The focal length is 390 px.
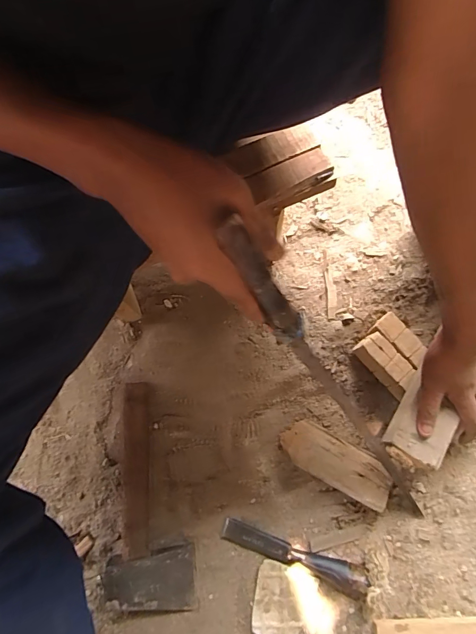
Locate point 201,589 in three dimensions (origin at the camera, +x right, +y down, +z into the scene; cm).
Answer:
(-4.6, 33.6, 47.5)

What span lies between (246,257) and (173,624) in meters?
0.475

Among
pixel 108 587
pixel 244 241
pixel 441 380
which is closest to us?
pixel 244 241

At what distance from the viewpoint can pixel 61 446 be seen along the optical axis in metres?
0.508

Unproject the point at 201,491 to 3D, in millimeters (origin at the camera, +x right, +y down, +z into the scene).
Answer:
(-47, 228, 502)

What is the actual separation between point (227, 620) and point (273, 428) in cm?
23.2

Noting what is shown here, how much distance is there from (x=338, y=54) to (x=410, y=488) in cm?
47.8

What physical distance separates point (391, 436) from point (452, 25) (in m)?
0.371

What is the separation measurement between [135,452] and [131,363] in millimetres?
115

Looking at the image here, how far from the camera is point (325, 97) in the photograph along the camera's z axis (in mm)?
339

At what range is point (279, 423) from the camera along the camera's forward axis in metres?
0.510

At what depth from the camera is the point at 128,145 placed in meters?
0.218

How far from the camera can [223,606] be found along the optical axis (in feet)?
1.541

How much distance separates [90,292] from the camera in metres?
0.318

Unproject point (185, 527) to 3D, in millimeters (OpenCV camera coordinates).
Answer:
(-68, 270, 493)

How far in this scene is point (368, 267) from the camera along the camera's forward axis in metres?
0.545

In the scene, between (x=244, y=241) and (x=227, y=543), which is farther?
(x=227, y=543)

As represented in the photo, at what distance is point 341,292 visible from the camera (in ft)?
1.761

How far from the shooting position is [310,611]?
45.9 centimetres

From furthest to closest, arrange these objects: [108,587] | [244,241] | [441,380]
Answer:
1. [108,587]
2. [441,380]
3. [244,241]

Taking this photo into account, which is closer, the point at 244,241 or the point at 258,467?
the point at 244,241

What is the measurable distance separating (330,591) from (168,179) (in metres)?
0.502

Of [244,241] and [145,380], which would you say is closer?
[244,241]
